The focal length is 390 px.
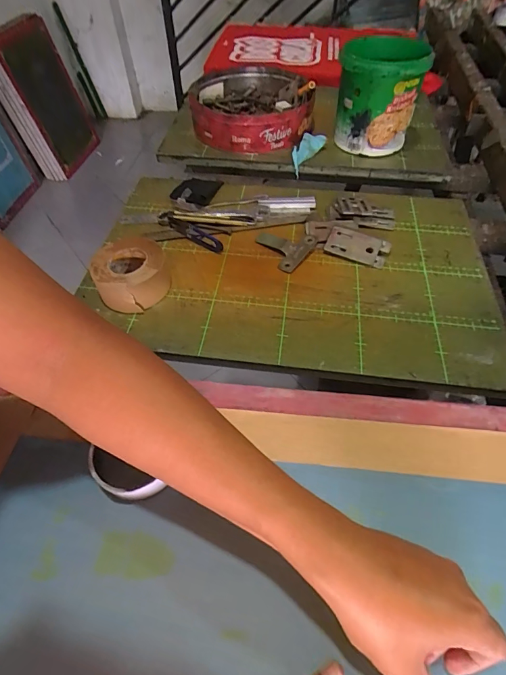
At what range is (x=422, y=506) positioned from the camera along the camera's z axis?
1.075 feet

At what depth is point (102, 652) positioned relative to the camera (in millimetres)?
280

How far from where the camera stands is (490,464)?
34.3cm

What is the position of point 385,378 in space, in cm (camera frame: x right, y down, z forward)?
(16.3, 5.0, 47.4)

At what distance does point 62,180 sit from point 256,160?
6.281ft

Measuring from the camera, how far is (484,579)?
0.967ft

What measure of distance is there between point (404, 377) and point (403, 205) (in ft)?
1.164

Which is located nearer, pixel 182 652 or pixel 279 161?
pixel 182 652

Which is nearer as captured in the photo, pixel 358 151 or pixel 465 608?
pixel 465 608

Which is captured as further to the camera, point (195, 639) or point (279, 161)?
point (279, 161)

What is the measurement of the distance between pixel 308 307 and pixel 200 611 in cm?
36.7

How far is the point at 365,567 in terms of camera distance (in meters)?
0.231

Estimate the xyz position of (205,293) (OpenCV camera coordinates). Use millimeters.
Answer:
(-67, -62, 547)

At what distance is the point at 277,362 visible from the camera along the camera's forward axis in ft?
1.593

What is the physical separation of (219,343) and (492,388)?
0.336 meters

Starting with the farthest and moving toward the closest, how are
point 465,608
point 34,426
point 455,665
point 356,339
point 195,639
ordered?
point 356,339, point 34,426, point 195,639, point 455,665, point 465,608

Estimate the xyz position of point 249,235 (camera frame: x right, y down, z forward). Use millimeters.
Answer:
(-6, -168, 629)

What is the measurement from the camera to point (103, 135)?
2.483 meters

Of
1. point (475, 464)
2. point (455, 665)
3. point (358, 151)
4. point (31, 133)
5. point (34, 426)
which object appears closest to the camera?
point (455, 665)

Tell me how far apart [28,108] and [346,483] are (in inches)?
94.62

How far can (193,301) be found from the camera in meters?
0.547

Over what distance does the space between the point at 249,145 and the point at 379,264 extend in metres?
0.382

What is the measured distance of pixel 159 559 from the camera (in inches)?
12.43
